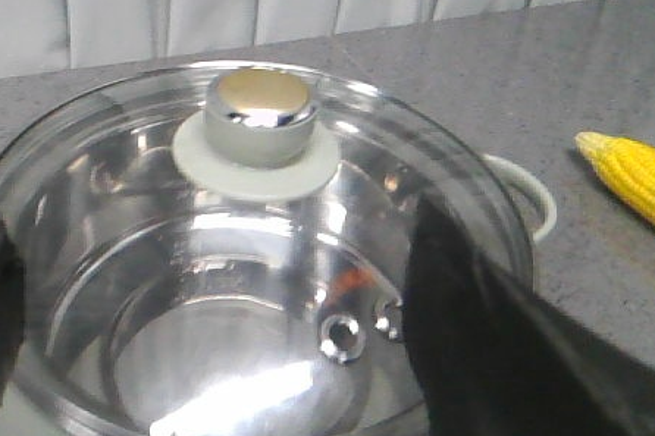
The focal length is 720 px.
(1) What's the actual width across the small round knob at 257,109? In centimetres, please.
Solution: 4.2cm.
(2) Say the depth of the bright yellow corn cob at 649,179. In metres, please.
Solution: 0.525m.
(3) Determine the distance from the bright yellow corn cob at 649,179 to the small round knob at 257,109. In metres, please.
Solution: 0.387m.
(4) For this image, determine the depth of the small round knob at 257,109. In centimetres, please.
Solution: 27.7cm.
